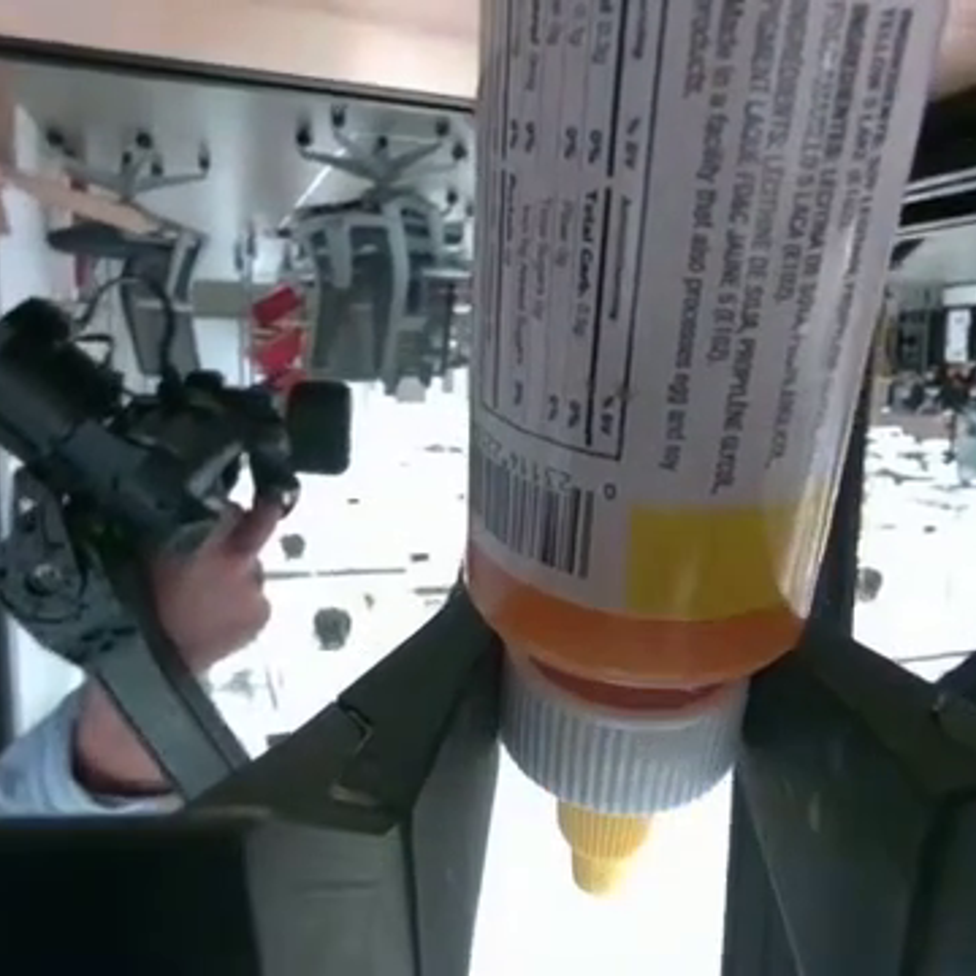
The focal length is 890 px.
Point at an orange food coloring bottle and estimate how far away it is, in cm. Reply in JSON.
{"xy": [684, 353], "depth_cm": 6.5}
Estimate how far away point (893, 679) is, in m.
0.081
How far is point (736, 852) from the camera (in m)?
0.308
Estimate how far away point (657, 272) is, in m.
0.062
